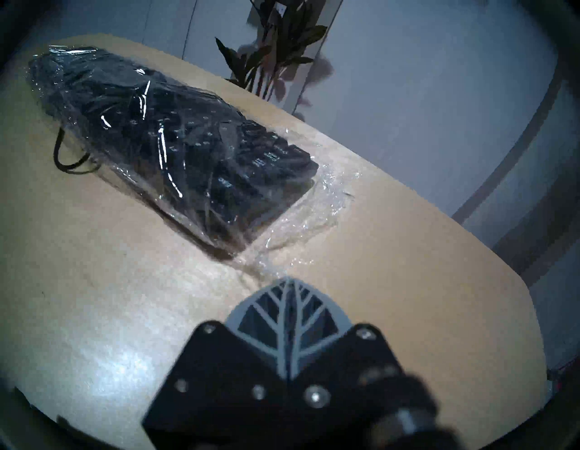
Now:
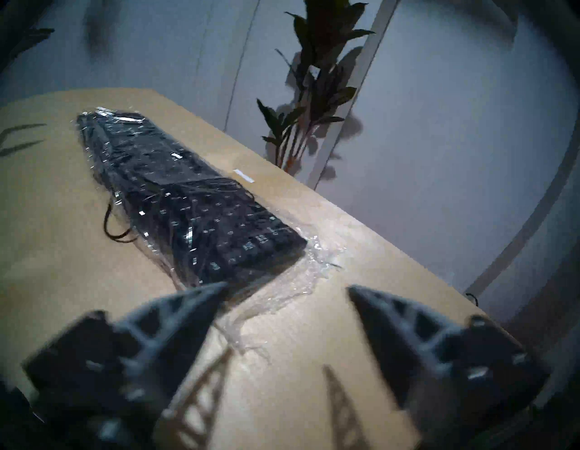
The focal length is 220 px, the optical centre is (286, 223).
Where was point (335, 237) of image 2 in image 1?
[338, 166]
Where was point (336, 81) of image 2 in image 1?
[305, 20]
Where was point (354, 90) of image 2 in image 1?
[324, 29]
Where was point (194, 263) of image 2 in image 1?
[196, 183]
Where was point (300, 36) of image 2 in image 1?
out of view
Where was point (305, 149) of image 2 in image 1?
[272, 93]
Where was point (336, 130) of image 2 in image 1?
[305, 72]
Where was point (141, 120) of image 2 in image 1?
[95, 50]
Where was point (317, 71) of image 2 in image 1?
[283, 9]
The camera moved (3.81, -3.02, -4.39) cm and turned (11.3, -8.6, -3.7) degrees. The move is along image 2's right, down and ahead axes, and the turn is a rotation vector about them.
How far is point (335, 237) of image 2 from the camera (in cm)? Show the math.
Same point in image 1: (338, 166)
Lens distortion: small
With the camera's turn undone = (338, 166) rotated by (-11.3, 8.6, 3.7) degrees = (375, 214)
Parallax in x = 375 - 335 = 40 px
Pixels from centre = 375 - 286 = 89 px
Depth = (focal length * move right - pixels from centre * move ahead) / parallax = (220 * 3.81 - 89 * (-4.39)) / 40 = (838.2 - (-390.71)) / 40 = 1228.91 / 40 = 30.7 cm
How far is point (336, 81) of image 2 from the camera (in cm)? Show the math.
Same point in image 1: (305, 20)
Lens distortion: too large to triangulate
Depth: about 135.2 cm
